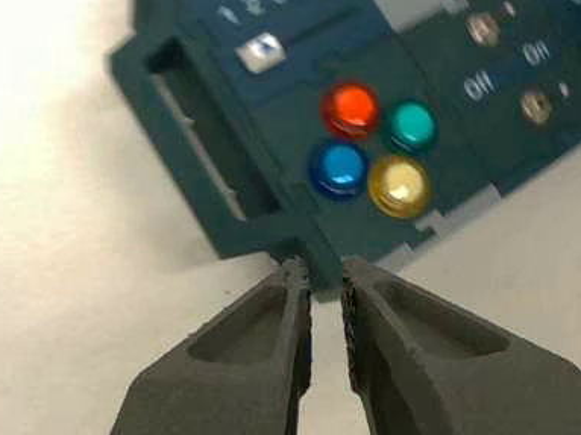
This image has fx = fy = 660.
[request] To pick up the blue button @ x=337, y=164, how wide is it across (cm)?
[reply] 2.8 centimetres
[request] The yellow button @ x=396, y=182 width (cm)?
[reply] 3.0 centimetres
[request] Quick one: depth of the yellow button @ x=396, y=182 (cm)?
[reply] 33.5 centimetres
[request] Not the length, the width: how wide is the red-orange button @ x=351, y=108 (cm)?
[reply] 2.8 centimetres
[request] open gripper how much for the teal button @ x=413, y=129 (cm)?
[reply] 2.6 centimetres
